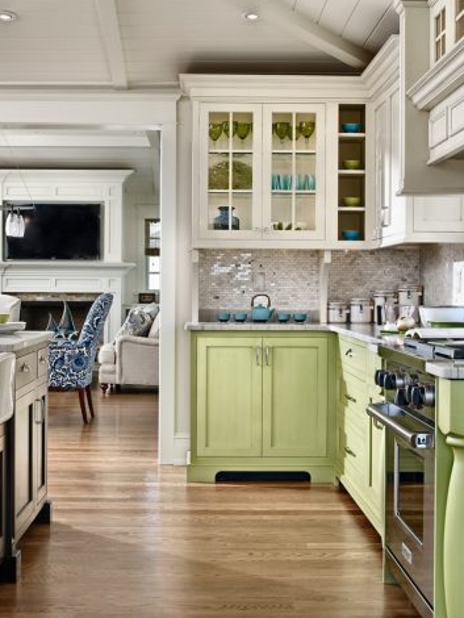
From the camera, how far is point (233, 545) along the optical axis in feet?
11.8

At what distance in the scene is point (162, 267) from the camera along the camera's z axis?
5.27m

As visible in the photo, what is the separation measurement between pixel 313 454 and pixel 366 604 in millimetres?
1894

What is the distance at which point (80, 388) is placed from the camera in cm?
681

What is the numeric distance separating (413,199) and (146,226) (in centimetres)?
762

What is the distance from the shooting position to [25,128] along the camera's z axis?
5330mm

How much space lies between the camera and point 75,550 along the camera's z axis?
347 centimetres

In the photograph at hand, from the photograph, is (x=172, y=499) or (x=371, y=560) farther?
(x=172, y=499)

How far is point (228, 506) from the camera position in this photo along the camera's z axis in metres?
4.24

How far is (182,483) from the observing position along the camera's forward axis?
15.6 ft

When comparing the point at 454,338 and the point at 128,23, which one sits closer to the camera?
the point at 454,338

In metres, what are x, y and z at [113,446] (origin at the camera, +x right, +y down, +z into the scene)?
(-0.86, 1.00, 5.76)

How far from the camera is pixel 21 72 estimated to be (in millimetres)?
4985

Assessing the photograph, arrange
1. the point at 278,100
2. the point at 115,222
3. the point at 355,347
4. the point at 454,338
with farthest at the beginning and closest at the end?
the point at 115,222, the point at 278,100, the point at 355,347, the point at 454,338

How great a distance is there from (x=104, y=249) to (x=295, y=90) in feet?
20.1

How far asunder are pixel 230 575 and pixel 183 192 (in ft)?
8.99

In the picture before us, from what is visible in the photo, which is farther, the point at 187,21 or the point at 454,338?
the point at 187,21

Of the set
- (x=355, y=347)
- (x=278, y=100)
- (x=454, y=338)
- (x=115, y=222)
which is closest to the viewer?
(x=454, y=338)

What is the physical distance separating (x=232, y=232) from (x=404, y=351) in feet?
7.40

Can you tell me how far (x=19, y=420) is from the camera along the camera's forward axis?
3.27m

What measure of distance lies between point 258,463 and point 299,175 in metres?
1.82

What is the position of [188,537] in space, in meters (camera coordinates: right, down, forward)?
(-0.20, 1.06, 3.69)

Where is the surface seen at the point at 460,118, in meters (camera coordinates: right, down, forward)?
(0.82, -0.68, 2.84)
